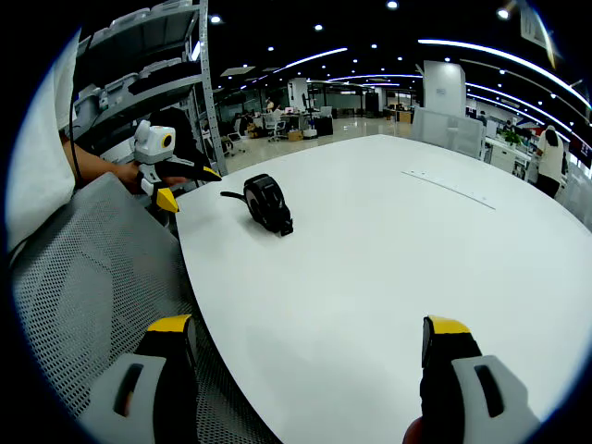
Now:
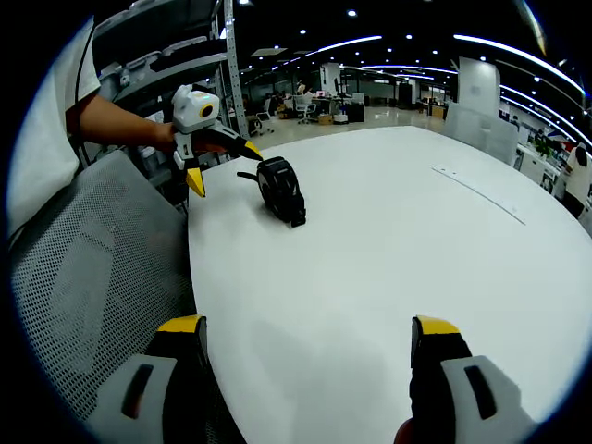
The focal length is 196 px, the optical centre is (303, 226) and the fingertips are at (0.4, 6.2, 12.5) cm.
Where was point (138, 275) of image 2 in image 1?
[140, 295]
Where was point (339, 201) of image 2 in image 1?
[321, 210]
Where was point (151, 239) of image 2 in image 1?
[147, 259]
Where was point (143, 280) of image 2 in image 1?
[146, 301]
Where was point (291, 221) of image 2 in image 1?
[280, 231]
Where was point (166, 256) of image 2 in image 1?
[164, 276]
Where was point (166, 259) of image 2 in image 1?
[164, 277]
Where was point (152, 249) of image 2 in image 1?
[150, 269]
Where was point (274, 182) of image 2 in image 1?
[262, 197]
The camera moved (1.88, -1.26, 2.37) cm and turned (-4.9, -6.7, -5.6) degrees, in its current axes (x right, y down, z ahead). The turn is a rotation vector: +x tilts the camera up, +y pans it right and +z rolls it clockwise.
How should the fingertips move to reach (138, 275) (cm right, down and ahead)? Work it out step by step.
Same point in image 1: (140, 295)
Lens distortion: too large to triangulate
Depth ~ 16.3 cm
Right of the camera ~ -19.3 cm
Down from the camera ~ 5.6 cm
Offset = (right, down, depth) - fingertips = (-19.3, 5.6, 16.3) - (0.4, 6.2, 12.5) = (-19.7, -0.6, 3.8) cm
Between the fingers? no
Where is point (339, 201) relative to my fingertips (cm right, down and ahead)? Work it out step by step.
Same point in image 1: (321, 210)
Lens distortion: small
Corrected for the turn = (321, 210) rotated by (4.9, 6.7, 5.6) degrees = (347, 196)
Shift in x = 347 - 339 = 8 px, too small to triangulate
Depth ~ 33.4 cm
Right of the camera ~ 6.3 cm
Down from the camera ~ -4.5 cm
Offset = (right, down, depth) - fingertips = (6.3, -4.5, 33.4) - (0.4, 6.2, 12.5) = (5.9, -10.7, 20.9) cm
Between the fingers? no
